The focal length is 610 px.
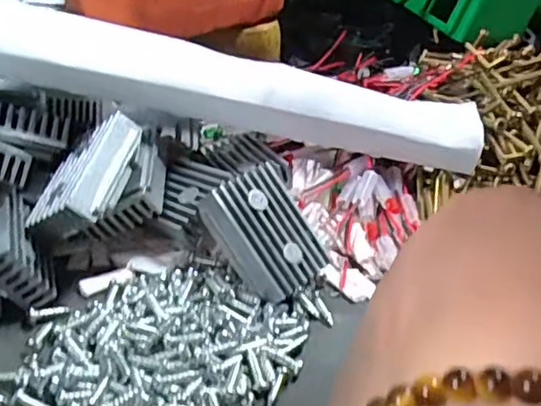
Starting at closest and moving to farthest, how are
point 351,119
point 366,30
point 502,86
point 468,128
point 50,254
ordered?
point 50,254 → point 351,119 → point 468,128 → point 502,86 → point 366,30

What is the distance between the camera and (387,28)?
16.71 inches

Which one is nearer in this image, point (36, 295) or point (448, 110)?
point (36, 295)

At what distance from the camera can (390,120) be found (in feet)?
0.894

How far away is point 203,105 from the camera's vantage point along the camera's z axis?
0.797 ft

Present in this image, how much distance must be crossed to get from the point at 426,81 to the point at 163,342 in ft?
0.749

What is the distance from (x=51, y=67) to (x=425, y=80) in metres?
0.212

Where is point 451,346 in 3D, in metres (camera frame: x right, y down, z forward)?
(0.028, 0.022, 0.094)

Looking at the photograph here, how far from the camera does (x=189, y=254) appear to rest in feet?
0.751

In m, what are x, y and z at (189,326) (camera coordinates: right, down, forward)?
(-0.026, 0.040, 0.199)

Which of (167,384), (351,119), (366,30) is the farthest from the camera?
(366,30)

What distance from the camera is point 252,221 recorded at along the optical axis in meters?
0.216

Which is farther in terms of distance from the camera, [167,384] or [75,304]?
[75,304]

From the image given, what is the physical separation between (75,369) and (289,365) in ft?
0.217

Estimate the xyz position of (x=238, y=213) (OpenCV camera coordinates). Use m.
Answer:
(-0.011, 0.004, 0.215)

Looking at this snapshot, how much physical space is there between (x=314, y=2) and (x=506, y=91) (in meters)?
0.192

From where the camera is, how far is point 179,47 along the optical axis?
0.245 meters

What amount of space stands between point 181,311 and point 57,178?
6.8 cm

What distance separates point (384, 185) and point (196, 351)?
124mm

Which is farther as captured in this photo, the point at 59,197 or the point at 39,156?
the point at 39,156

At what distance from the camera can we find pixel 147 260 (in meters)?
0.229

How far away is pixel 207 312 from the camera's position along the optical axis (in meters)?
0.206

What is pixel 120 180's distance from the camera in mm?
217
